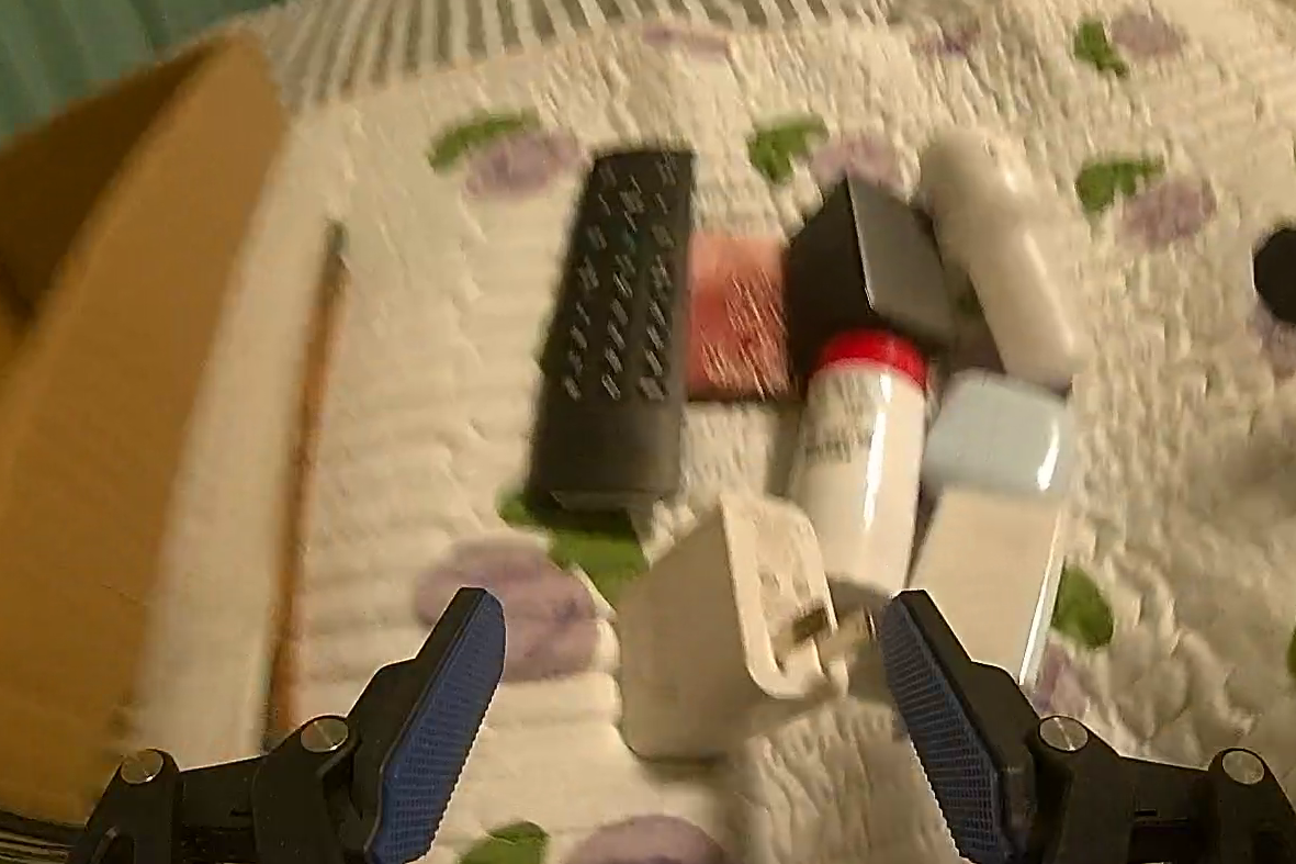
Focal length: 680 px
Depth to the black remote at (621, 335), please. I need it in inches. Its depth is about 8 in.
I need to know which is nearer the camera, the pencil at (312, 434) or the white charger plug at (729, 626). The white charger plug sits closer.
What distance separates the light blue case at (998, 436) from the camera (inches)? Maybe 8 in.
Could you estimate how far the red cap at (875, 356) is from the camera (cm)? Maybe 19 cm.
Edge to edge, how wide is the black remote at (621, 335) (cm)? Around 4 cm across.
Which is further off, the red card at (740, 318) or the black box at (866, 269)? That would be the red card.
